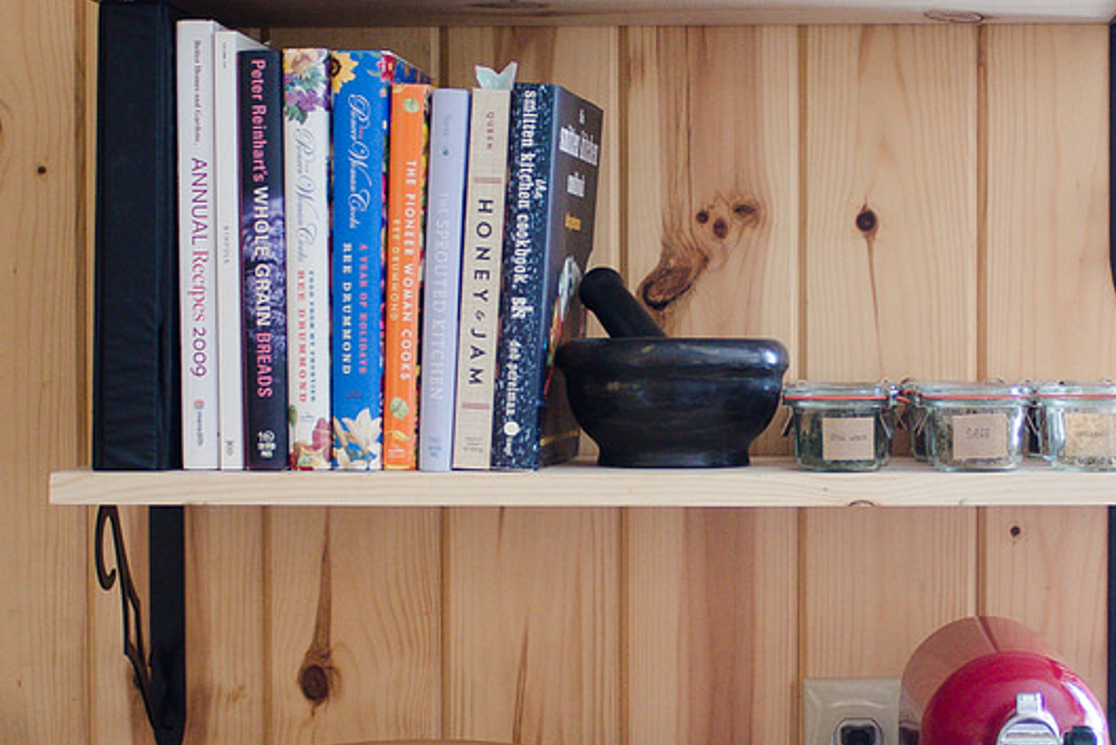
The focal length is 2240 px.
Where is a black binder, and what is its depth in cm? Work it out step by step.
Pixel: (136, 243)
Edges: (136, 5), (136, 463)
Apparent size = 463 - 5 = 458 px
Actual size ~ 28.3 cm
Depth = focal length * actual size / apparent size = 2240 * 28.3 / 458 = 138.4 cm
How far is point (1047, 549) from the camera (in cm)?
155.9
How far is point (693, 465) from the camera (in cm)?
138.8
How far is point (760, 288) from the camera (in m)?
1.560
